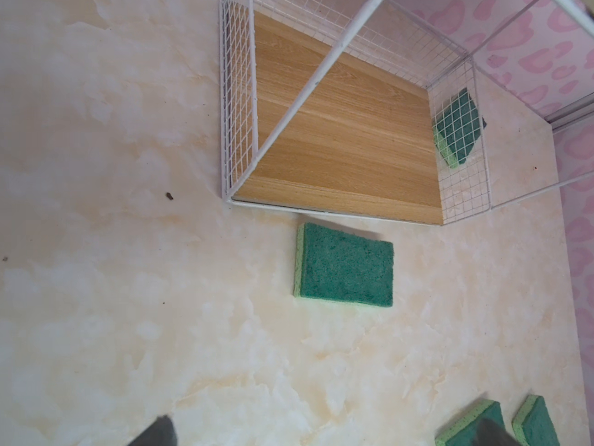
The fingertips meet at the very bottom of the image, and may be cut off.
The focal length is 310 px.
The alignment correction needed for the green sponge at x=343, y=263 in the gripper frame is 2 cm to the right and 6 cm down.
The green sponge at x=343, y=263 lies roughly 23 cm from the fingertips.
